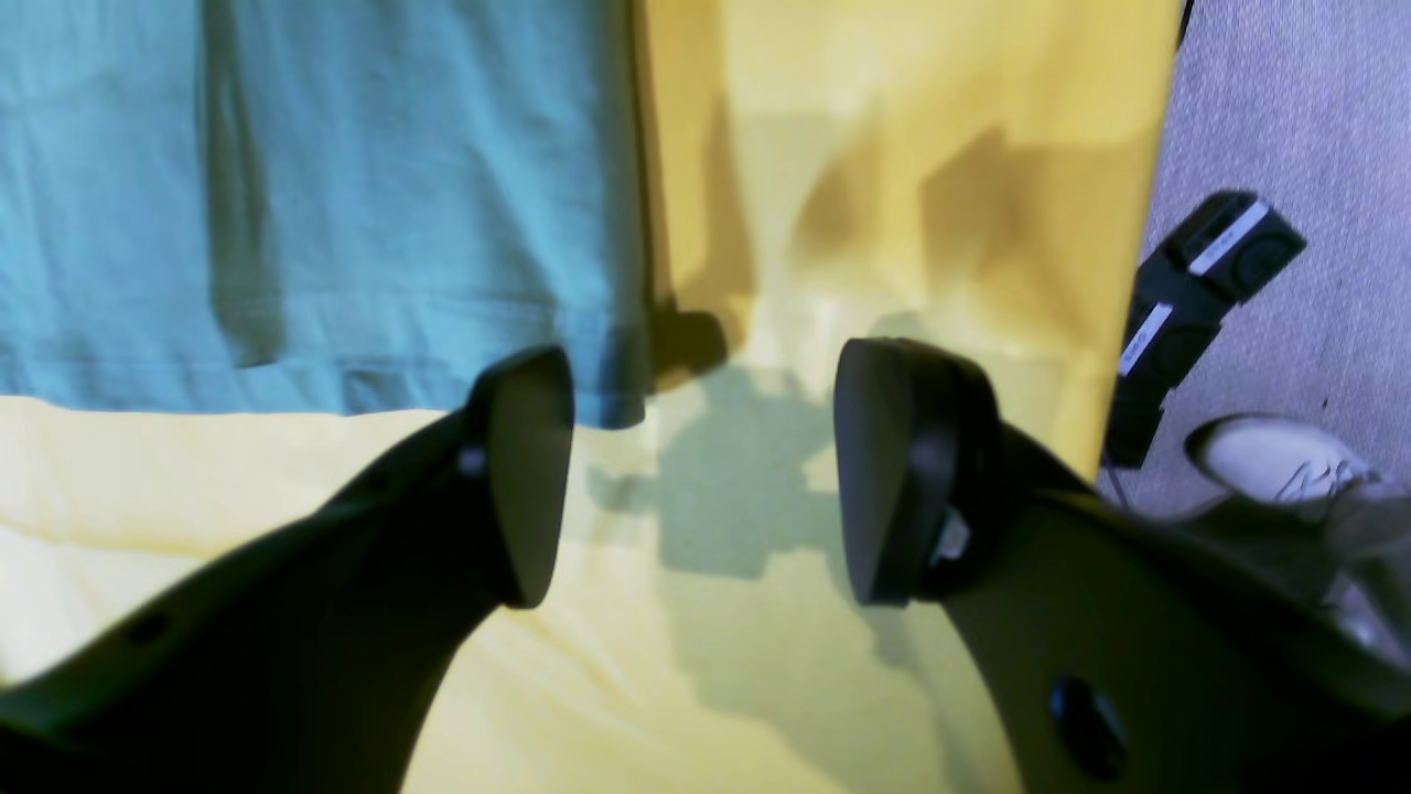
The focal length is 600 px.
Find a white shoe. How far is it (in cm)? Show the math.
Pixel: (1280, 462)
Opposite edges: (1274, 502), (1284, 418)
Size in pixels = √((1284 - 1274)² + (502 - 418)²) = 85 px
Physical size ≈ 11.3 cm
Depth = focal length · physical size / size in pixels = 600 · 11.3 / 85 = 79.8 cm
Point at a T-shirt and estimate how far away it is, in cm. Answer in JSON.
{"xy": [310, 199], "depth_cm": 15.5}
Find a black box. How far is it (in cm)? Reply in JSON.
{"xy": [1202, 297], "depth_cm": 75.6}
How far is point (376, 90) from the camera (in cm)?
14.1
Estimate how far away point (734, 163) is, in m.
0.133
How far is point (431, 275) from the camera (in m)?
0.153
